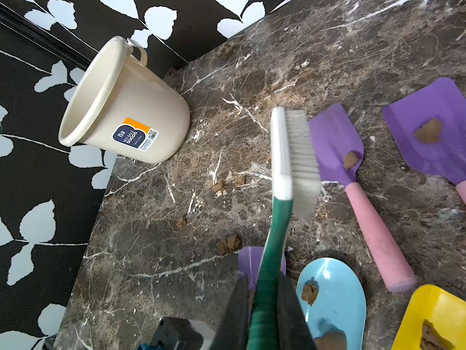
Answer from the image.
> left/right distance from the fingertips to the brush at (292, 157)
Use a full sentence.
The side-to-side move that centers the gripper on the brush at (292, 157) is 1.8 cm right.
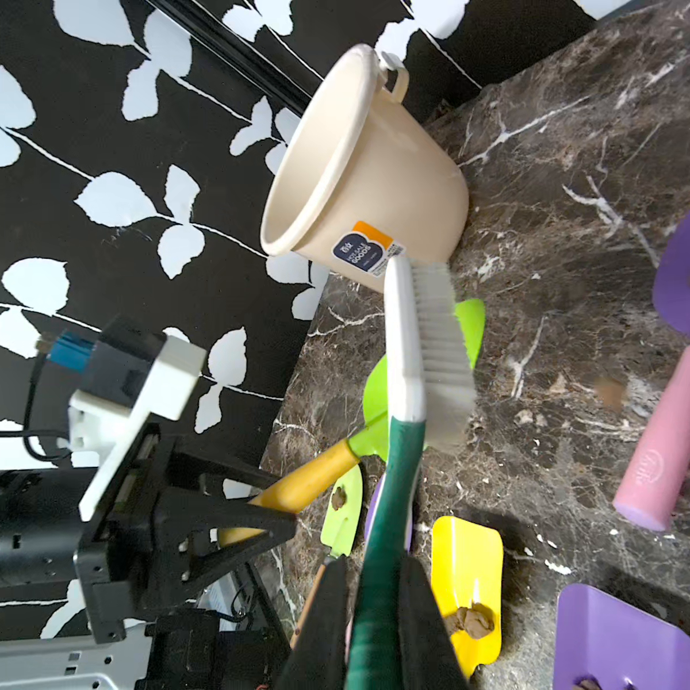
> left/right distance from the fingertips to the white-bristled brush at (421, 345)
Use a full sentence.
The side-to-side move that centers the gripper on the white-bristled brush at (421, 345) is 1.7 cm right.
